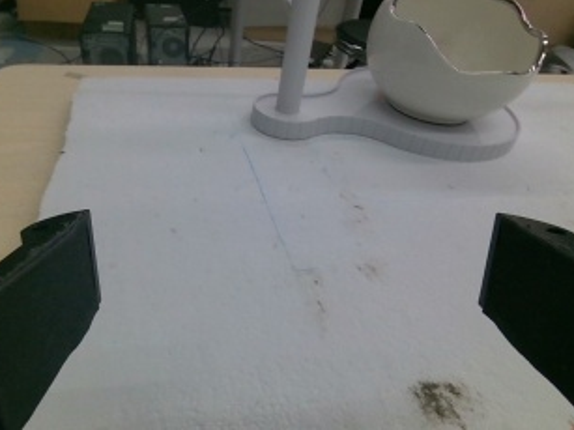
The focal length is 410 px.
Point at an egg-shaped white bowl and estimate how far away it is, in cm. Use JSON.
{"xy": [457, 45], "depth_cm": 37.6}
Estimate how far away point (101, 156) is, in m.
0.288
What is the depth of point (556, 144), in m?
0.374
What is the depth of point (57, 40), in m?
2.272
